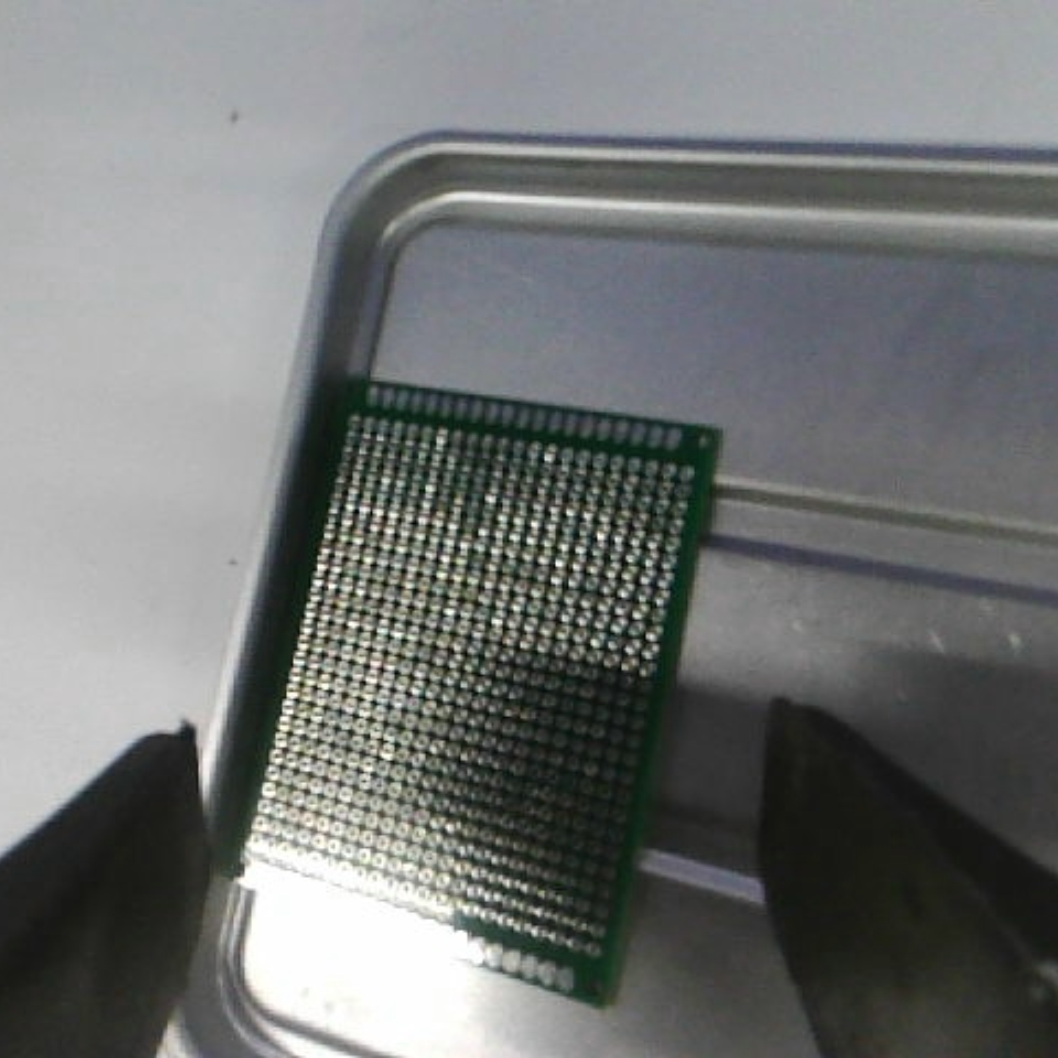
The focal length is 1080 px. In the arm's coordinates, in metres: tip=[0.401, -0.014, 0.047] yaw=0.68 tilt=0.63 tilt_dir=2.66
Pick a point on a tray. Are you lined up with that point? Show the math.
Tray: at (924, 340)
Spot straight below the gripper: (564, 784)
Gap right in the picture: about 0.052 m
Gap up in the picture: about 0.058 m
Picture right, in the arm's axes = (cos(yaw), sin(yaw)) = (cos(0.68), sin(0.68)) = (0.778, 0.629)
Picture up, in the arm's axes = (-sin(yaw), cos(yaw)) = (-0.629, 0.778)
Move = gap right * picture right + gap up * picture up = 0.052 * (0.778, 0.629) + 0.058 * (-0.629, 0.778) = (0.004, 0.078) m
Goal = tip + move = (0.401, -0.014) + (0.004, 0.078) = (0.405, 0.064) m
Length of the move = sqrt(0.004^2 + 0.078^2) = 0.078 m
Lined up (within 0.02 m)? 0.078 >= 0.02, so no
